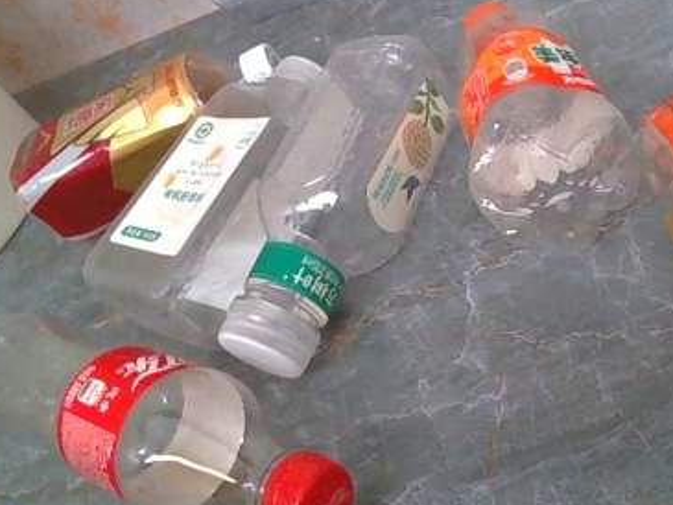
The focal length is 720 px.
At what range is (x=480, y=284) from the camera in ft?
0.996

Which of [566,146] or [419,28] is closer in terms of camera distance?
[566,146]

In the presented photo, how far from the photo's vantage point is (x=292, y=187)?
0.319m

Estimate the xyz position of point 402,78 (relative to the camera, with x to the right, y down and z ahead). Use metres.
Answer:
(0.031, -0.079, 0.328)

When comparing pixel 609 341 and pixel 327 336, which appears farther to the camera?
pixel 327 336

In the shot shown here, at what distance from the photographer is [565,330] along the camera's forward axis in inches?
10.57

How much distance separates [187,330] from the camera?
0.354 m

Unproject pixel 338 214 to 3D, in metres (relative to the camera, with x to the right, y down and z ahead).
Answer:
(0.001, -0.016, 0.309)

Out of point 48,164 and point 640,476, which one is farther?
point 48,164

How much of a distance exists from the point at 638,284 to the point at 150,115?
0.964 feet

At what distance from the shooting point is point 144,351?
30.9cm

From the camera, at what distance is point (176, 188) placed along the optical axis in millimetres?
380

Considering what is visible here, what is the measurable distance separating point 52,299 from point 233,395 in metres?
0.246

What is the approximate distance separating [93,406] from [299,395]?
8.5 cm

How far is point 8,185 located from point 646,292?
1.575ft

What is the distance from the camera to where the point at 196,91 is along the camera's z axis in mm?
428

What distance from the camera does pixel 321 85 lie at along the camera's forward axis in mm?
349

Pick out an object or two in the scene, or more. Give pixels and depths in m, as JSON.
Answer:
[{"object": "red-capped bottle", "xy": [168, 434], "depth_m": 0.270}]
